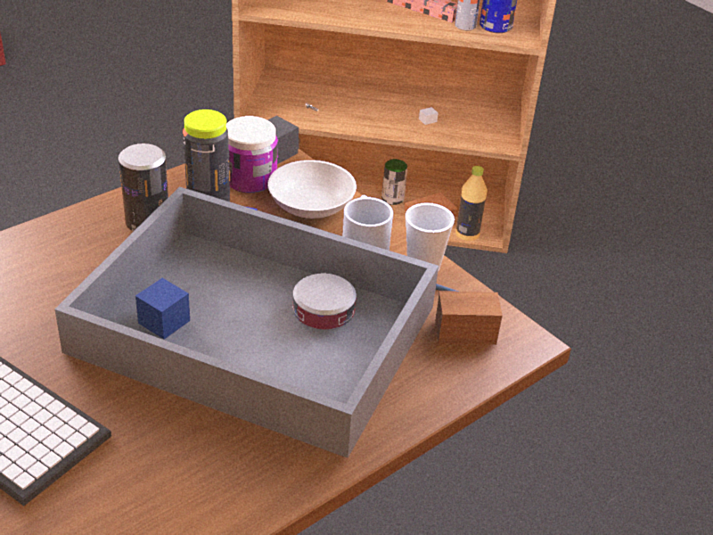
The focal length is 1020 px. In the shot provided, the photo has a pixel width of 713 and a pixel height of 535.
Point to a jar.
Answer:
[251,153]

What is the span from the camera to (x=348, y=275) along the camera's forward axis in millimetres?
1431

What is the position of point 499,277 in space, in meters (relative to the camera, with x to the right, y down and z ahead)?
(0.385, 0.028, 2.742)

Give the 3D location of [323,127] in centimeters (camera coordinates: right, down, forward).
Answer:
(-8.6, -36.7, 268.2)

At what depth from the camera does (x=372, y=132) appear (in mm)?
2679

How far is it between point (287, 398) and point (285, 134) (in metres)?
0.600

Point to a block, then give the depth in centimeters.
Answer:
(468, 317), 133.4 centimeters

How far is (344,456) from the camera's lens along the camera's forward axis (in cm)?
120.0

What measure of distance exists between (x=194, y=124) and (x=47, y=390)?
0.451 meters

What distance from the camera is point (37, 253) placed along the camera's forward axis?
1.459 m

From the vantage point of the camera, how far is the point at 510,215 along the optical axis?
2.748 meters

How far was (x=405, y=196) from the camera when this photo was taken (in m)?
2.986

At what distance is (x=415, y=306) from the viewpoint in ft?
4.292

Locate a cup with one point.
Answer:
(427, 240)

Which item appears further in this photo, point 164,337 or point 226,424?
point 164,337

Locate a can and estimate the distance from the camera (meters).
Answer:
(323, 301), 1.356 meters

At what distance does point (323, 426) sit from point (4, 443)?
364 millimetres

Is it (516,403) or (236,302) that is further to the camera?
(516,403)

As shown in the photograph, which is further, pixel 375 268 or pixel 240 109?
pixel 240 109

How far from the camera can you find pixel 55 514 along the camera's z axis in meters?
1.114

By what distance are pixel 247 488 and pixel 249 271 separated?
38.4 cm
